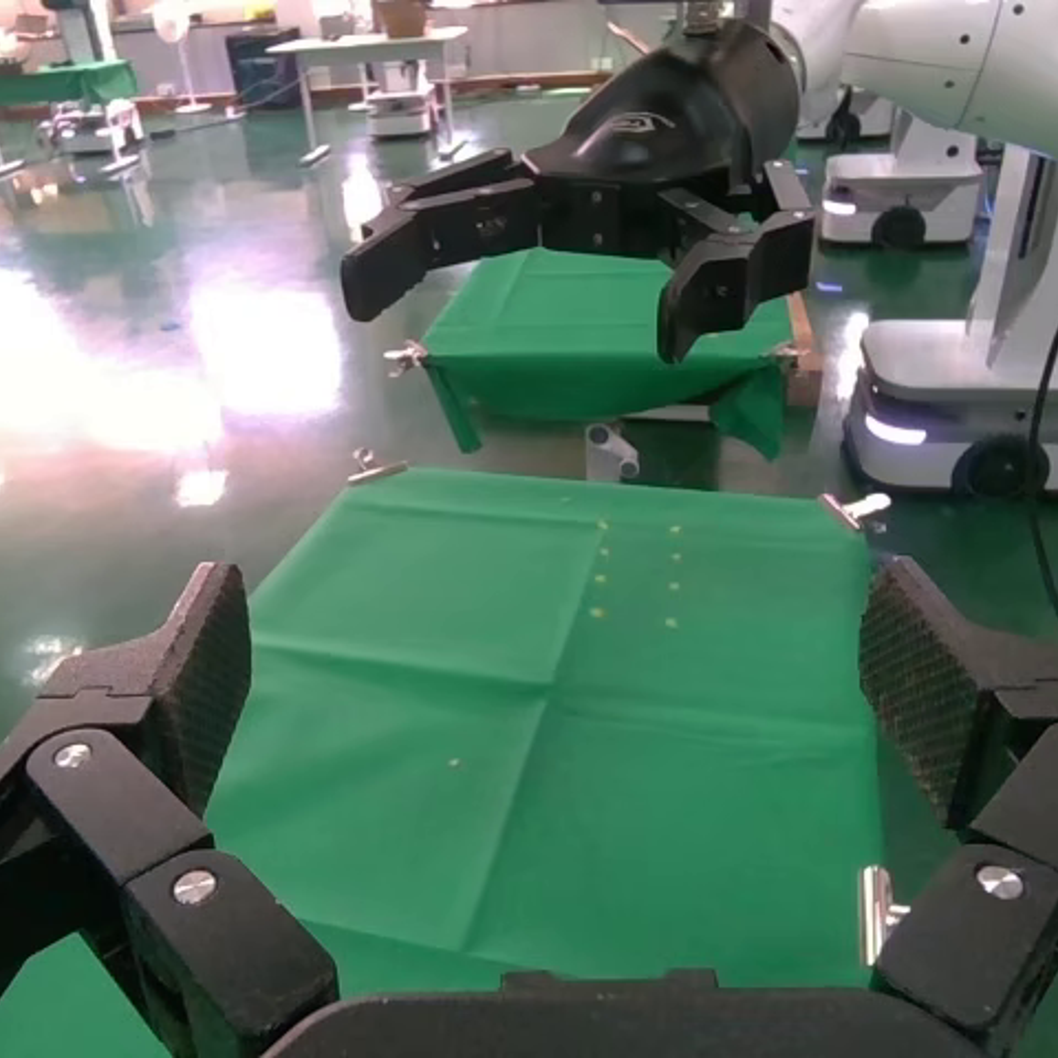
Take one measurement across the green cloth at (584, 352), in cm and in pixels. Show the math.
Physical span ≈ 52.2 cm
Endpoints: (426, 349), (772, 357)
Span in pixels = sqrt((772 - 426)^2 + (357 - 349)^2) = 346 px
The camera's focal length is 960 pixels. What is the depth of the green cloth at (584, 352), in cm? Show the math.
Distance from the camera = focal length * physical span / span in pixels = 960 * 52.2 / 346 = 144.8 cm
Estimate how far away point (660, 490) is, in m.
1.074
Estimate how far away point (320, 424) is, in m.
2.620
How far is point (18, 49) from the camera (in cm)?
570.2
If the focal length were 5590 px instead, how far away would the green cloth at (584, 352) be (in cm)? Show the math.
Distance from the camera = focal length * physical span / span in pixels = 5590 * 52.2 / 346 = 843.3 cm
